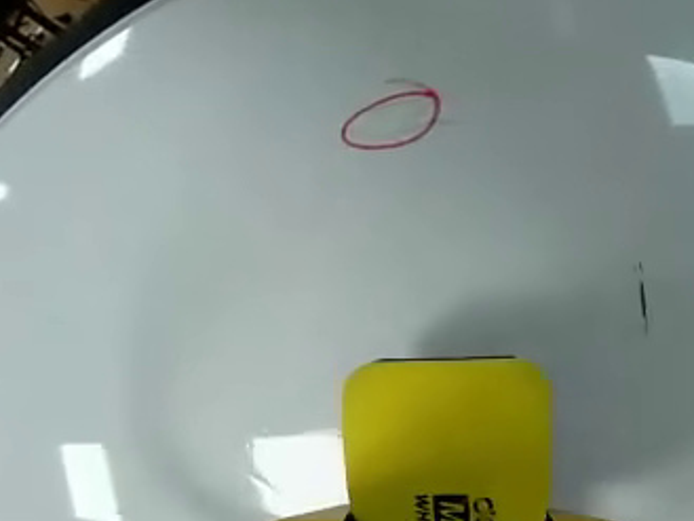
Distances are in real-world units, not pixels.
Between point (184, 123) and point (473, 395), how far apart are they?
0.186m

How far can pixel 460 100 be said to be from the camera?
0.522ft

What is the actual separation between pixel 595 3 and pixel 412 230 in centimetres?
13.3

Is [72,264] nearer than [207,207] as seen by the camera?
No

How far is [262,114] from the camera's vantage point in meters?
0.187

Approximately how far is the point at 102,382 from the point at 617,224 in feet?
0.765

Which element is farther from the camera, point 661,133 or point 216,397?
point 216,397

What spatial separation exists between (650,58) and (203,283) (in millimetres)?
206

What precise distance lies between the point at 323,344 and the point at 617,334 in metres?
0.101

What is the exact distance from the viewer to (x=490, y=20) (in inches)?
6.43

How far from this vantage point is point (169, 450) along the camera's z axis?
6.72 inches

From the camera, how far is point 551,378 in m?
0.129

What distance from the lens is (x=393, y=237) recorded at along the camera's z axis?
0.512 feet

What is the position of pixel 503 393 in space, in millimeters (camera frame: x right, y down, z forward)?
(32, 28, 86)

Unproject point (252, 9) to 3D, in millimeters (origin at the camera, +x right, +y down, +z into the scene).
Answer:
(-57, -134, 209)

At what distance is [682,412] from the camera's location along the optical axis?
11.1 cm

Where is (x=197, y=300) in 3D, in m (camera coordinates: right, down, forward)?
(-0.063, 0.015, 0.179)

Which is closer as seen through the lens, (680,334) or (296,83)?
(680,334)

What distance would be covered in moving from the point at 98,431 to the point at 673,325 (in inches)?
10.05

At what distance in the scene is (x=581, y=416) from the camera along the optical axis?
0.403ft

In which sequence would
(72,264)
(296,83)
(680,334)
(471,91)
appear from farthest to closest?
(72,264)
(296,83)
(471,91)
(680,334)

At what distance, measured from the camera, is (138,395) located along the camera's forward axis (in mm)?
181

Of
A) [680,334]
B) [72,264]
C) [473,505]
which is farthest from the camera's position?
[72,264]
